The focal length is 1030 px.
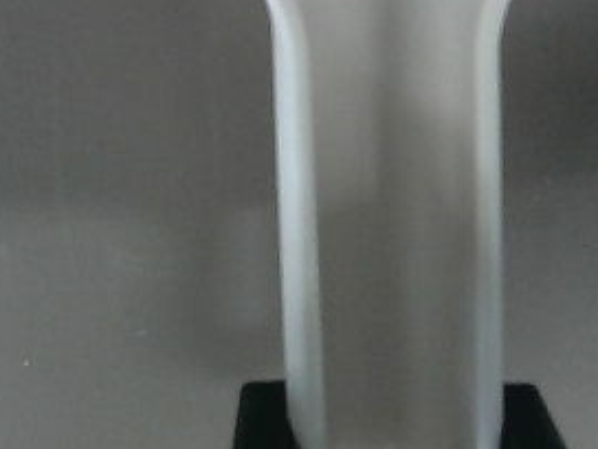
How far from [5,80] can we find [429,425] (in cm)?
12.5

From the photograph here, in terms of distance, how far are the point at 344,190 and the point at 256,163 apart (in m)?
0.080

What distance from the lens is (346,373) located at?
6.09 inches

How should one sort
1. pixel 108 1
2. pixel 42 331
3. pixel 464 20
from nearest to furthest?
pixel 464 20 → pixel 108 1 → pixel 42 331

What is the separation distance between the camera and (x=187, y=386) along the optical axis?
9.71 inches

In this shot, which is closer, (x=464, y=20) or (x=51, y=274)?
(x=464, y=20)

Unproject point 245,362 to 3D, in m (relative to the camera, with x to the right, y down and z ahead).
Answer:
(-0.013, 0.032, 0.245)

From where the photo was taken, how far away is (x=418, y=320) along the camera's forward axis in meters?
0.154

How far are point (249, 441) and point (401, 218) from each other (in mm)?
40

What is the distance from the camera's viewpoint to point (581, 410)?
250mm

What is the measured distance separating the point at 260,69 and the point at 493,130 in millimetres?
88

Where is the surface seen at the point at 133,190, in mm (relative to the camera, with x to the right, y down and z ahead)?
(-37, -8, 232)

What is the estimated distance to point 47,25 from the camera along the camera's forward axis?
22.1cm

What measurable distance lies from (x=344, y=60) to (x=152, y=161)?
0.290 ft

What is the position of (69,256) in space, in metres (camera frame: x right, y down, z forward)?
(-0.052, 0.007, 0.237)

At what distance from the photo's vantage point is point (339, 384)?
0.154 meters

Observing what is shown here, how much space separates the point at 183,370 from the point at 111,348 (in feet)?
0.058

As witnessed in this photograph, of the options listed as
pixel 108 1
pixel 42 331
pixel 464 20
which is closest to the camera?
pixel 464 20

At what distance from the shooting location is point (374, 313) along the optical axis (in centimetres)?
15.5

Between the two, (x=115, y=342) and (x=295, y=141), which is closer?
(x=295, y=141)

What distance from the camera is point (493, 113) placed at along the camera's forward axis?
148mm

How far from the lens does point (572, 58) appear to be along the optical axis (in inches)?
8.86

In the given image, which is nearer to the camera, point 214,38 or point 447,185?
point 447,185
